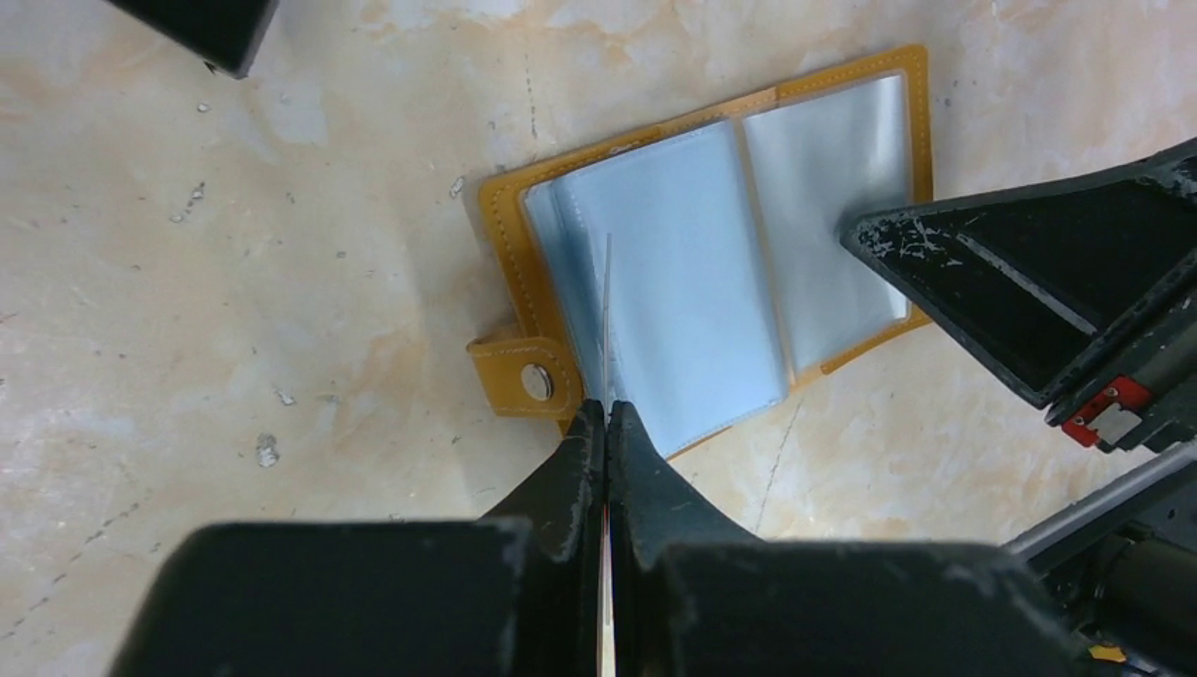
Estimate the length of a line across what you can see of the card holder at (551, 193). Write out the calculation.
Real size ~ 9.7 cm
Edge pixels: (671, 120), (762, 405)
Size in pixels = sqrt((762 - 671)**2 + (405 - 120)**2) = 299 px
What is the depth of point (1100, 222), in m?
0.16
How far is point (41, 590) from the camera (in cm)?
14.6
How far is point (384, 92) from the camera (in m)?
0.15
